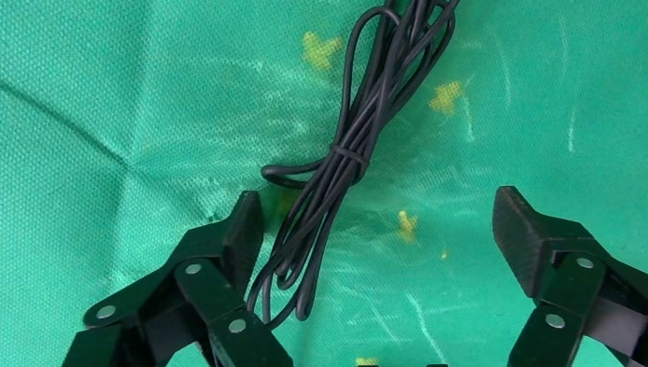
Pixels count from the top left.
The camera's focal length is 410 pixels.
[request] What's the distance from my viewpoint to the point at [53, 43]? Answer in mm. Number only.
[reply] 133
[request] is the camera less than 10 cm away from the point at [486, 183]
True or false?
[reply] false
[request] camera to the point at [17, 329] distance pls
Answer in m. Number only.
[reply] 0.161
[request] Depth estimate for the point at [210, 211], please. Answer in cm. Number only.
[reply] 16.1
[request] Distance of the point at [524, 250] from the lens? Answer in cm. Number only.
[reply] 12.5
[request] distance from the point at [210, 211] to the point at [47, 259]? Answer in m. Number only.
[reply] 0.060
